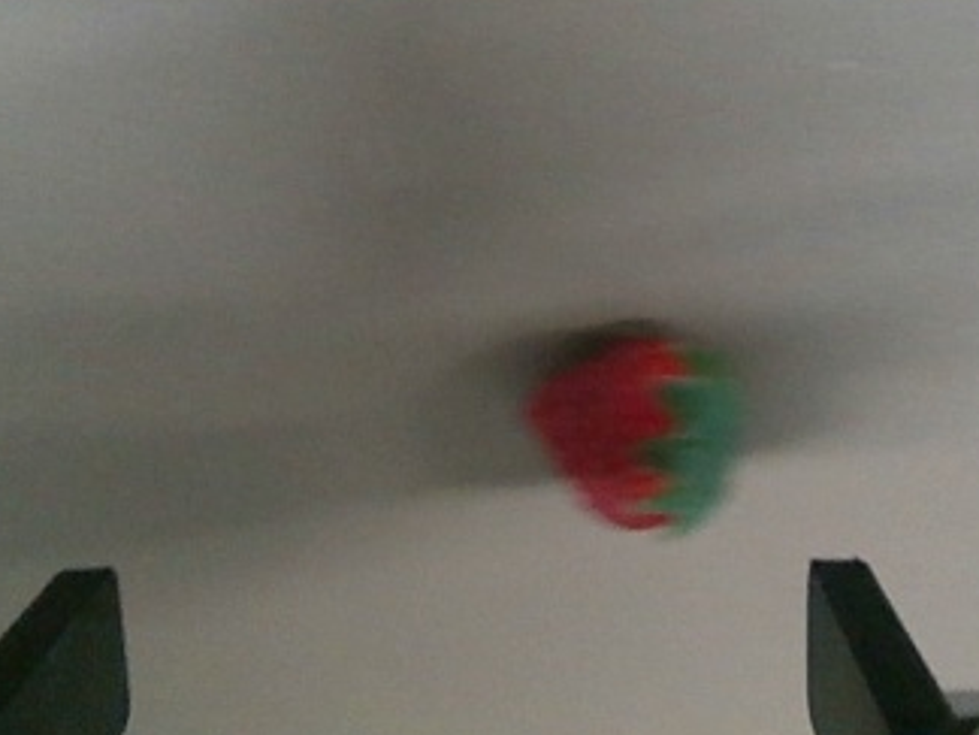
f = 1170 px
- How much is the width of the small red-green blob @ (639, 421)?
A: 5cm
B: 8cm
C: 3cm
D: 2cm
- C: 3cm
